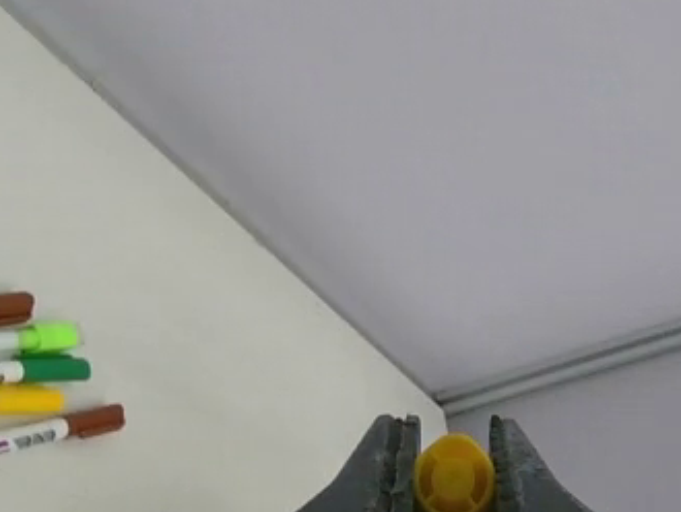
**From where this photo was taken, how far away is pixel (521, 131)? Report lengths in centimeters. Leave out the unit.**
61.7

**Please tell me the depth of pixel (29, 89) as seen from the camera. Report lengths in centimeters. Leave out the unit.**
47.4

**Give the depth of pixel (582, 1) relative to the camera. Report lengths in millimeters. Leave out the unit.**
525

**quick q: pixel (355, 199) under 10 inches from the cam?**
No

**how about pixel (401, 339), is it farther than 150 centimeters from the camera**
No

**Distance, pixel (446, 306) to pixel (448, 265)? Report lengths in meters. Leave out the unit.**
0.072

